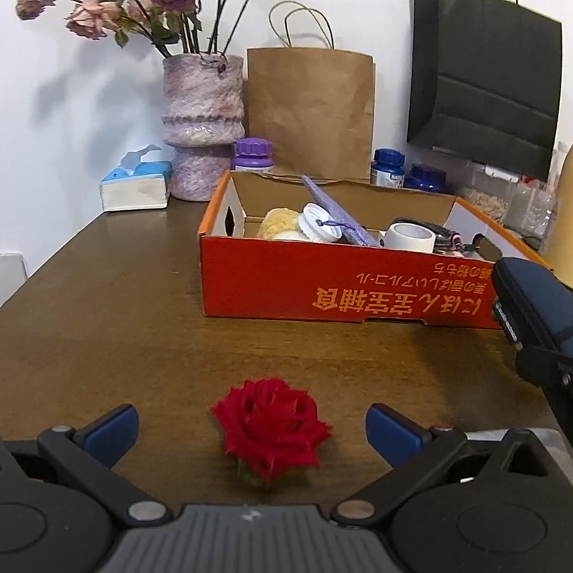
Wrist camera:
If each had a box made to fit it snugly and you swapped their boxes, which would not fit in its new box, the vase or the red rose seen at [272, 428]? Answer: the vase
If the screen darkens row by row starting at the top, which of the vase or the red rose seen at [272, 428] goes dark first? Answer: the vase
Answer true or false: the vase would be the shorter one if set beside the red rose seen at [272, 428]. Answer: false
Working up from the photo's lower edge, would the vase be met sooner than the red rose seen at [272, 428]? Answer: no
